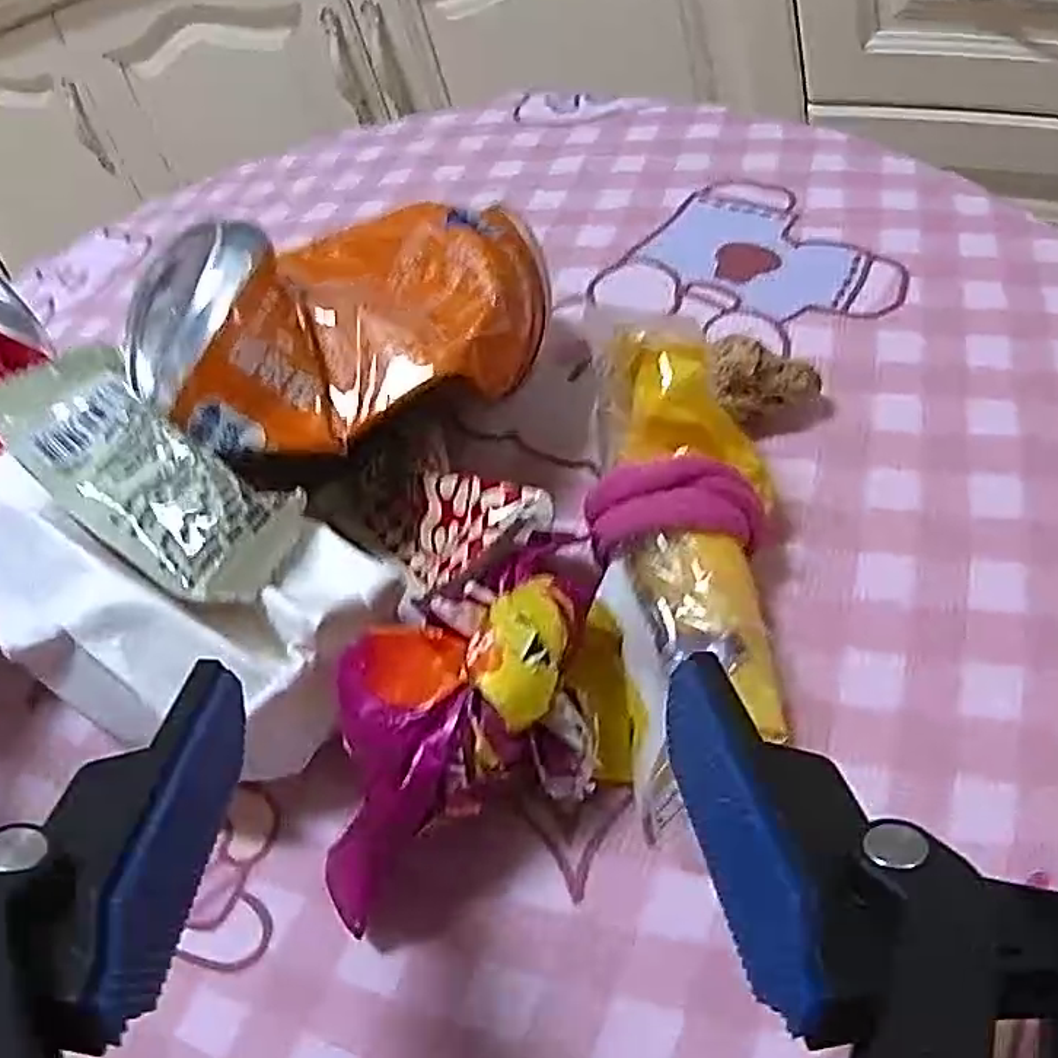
Query: From where the camera stands, is the orange can @ (268, 351) or the white tissue @ (66, 608) closer? Use a full sentence.
Result: Of the two, the orange can @ (268, 351) and the white tissue @ (66, 608), the one nearest the camera is the white tissue.
Query: How long is the orange can @ (268, 351)? Use a full sentence.
Result: In real life, the orange can @ (268, 351) is about 9.2 cm long.
